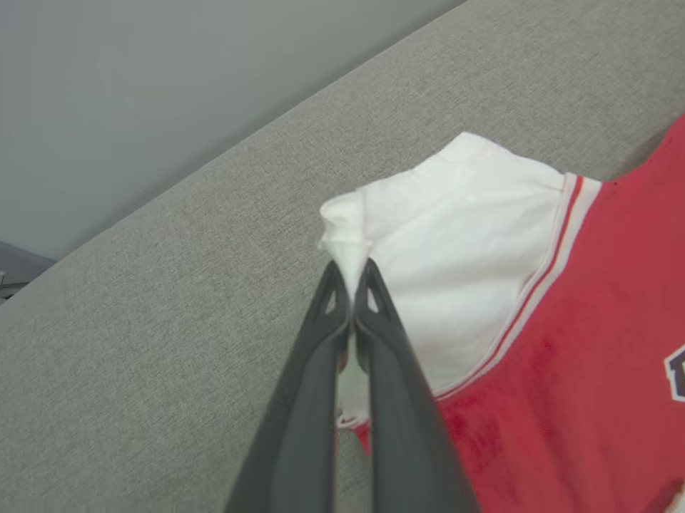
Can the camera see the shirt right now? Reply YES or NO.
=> YES
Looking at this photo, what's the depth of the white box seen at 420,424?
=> no white box in view
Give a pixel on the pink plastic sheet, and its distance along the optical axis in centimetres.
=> not in the image
